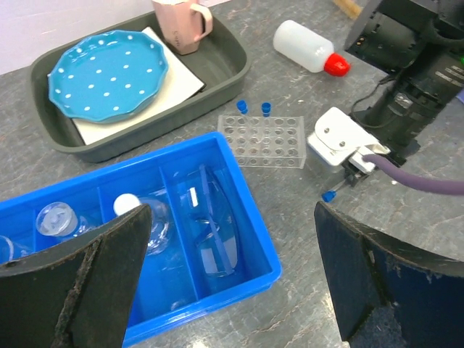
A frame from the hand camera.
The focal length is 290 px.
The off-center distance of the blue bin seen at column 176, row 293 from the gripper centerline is 7 centimeters to the left.
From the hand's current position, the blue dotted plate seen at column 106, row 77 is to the left.
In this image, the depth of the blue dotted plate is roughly 48 centimeters.
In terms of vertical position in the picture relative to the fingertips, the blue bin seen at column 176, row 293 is further down.
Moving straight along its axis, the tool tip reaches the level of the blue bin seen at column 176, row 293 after 3 centimeters.
